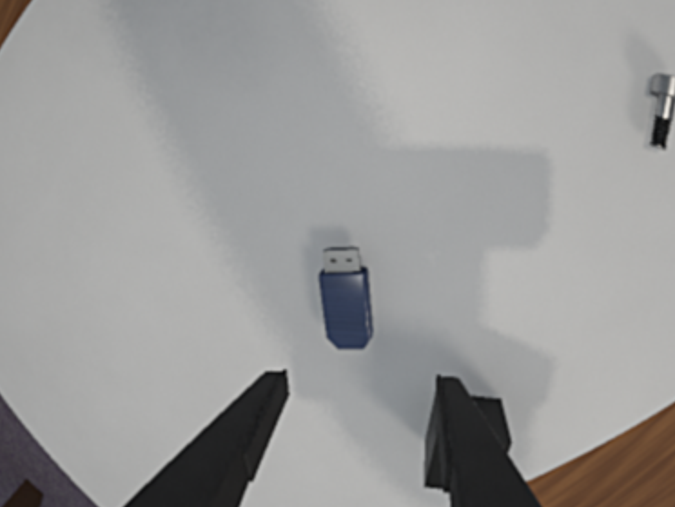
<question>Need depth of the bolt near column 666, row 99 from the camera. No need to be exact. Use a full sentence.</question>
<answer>Looking through the camera, the bolt near column 666, row 99 is about 12 centimetres away.</answer>
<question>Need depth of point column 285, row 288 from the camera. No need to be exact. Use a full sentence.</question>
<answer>Looking through the camera, point column 285, row 288 is about 18 centimetres away.</answer>
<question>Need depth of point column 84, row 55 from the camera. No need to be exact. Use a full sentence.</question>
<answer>Looking through the camera, point column 84, row 55 is about 17 centimetres away.</answer>
